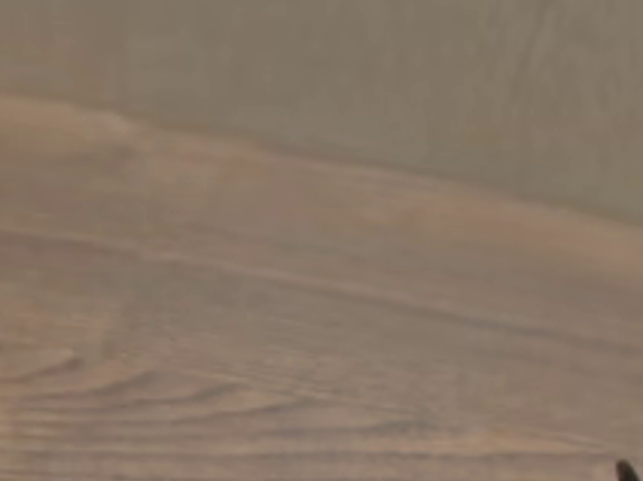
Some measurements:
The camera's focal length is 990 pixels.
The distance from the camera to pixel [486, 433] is 41cm.
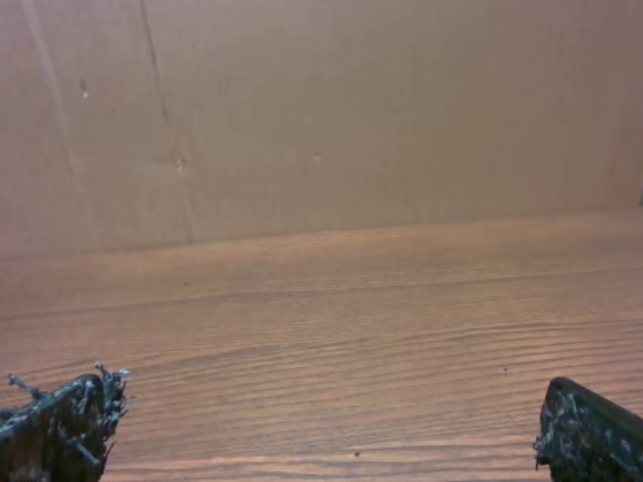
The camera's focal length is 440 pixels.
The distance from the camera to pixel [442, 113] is 58cm.
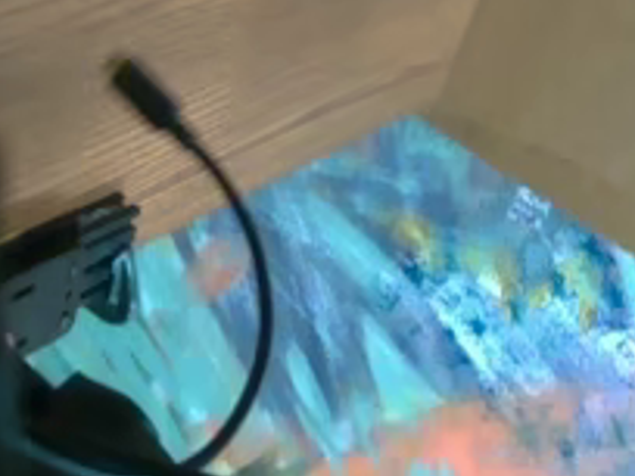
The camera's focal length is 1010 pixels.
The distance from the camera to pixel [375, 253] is 106cm.
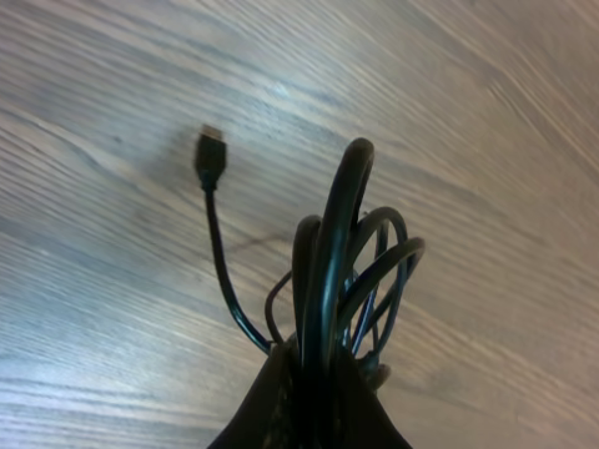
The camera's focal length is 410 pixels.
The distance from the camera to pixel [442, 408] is 42cm.
